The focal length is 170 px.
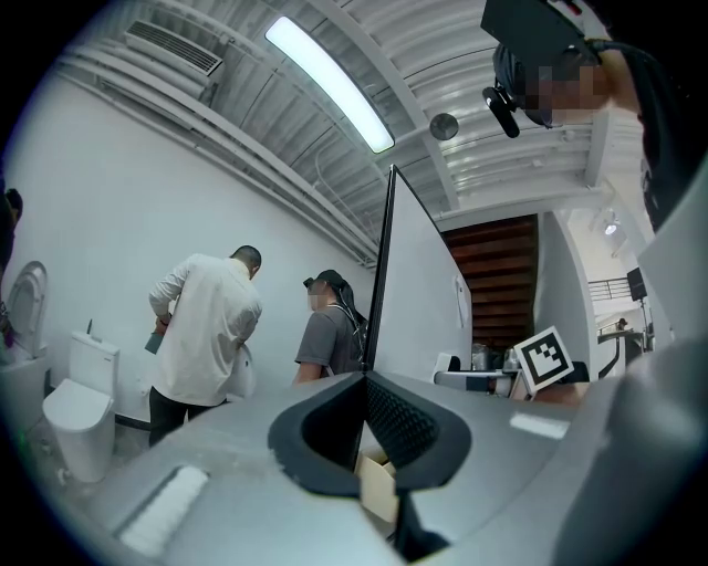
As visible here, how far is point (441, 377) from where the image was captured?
215mm

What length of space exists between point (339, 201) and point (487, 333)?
9.883 feet

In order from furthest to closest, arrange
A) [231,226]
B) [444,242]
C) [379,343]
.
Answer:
[231,226]
[444,242]
[379,343]

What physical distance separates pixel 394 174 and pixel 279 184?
1.55m

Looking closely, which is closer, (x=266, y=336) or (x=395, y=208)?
(x=395, y=208)

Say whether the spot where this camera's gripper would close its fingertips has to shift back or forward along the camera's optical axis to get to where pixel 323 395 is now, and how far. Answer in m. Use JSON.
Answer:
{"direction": "back", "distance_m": 0.035}

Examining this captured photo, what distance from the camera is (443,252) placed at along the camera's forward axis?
701 mm

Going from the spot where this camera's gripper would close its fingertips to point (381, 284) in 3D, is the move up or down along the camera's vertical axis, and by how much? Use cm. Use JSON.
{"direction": "up", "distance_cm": 5.4}

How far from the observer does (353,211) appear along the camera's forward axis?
2100 millimetres

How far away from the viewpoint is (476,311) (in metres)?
2.23

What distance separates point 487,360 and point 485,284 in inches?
39.81

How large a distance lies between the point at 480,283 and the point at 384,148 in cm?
203.2

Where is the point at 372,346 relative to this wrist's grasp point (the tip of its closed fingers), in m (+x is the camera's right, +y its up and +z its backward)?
(0.019, -0.055, -0.173)

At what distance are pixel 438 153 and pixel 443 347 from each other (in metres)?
1.46

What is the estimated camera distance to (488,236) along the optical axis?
1.64m

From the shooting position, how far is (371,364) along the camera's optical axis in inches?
10.73

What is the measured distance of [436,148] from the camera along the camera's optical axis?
3.436 ft

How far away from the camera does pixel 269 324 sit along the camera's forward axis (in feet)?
5.15

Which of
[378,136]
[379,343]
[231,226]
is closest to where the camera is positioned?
[379,343]

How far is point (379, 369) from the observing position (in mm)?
287

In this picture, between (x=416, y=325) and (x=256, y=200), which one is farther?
(x=256, y=200)

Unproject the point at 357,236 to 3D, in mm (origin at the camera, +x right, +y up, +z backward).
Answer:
(10, 640, -2119)

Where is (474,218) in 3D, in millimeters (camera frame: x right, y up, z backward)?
(1229, 704, -1477)

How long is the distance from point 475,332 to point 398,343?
2891 millimetres

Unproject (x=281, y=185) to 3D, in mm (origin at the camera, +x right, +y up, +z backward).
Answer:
(-785, 1042, -1497)

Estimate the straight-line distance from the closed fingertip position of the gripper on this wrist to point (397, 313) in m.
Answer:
0.25

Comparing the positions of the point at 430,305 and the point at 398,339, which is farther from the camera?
the point at 430,305
